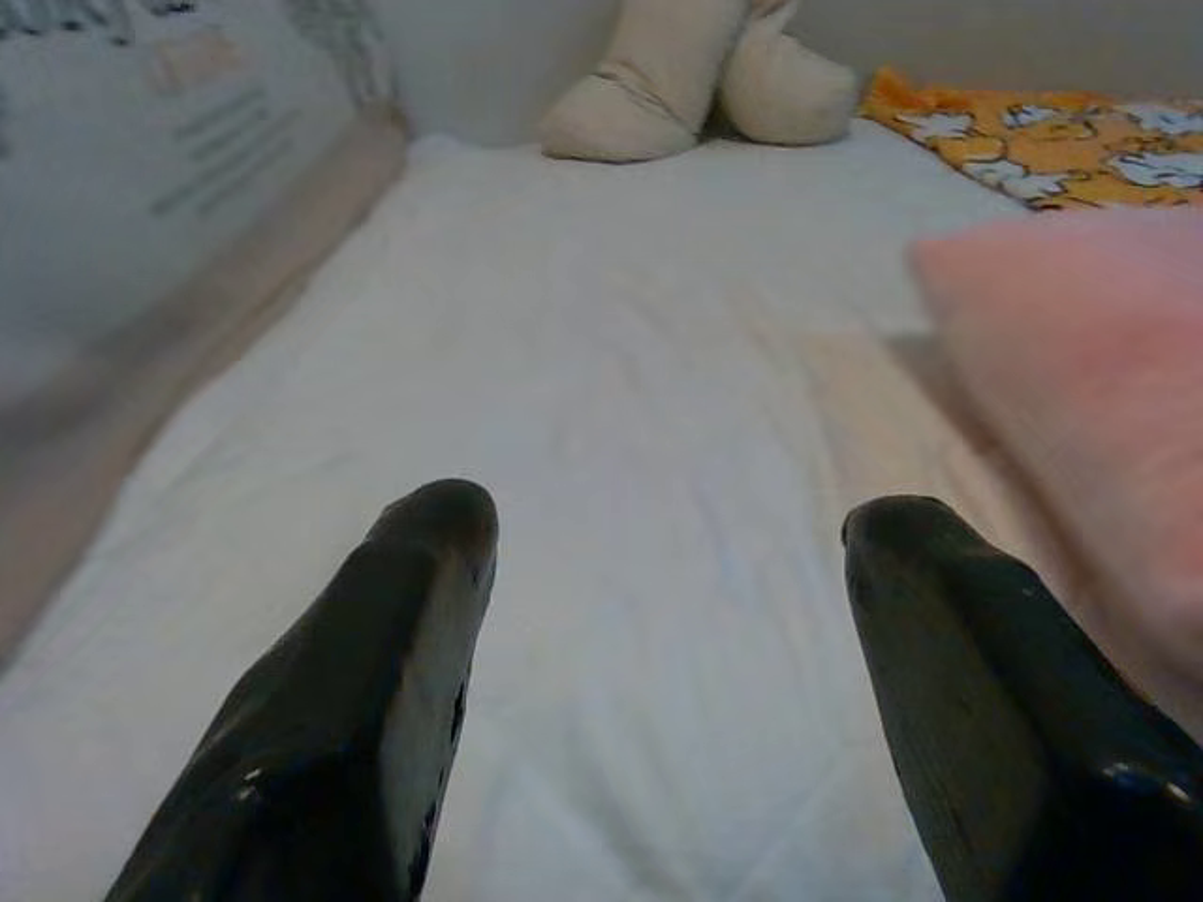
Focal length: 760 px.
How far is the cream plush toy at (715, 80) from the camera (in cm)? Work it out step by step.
Physical span ≈ 38.5 cm
Edges: (583, 80), (856, 80)
Span in pixels = 856 − 583 = 273 px
Distance = focal length × physical span / span in pixels = 760 × 38.5 / 273 = 107.2 cm
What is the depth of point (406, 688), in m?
0.064
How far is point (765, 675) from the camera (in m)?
0.363
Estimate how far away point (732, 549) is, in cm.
43.3
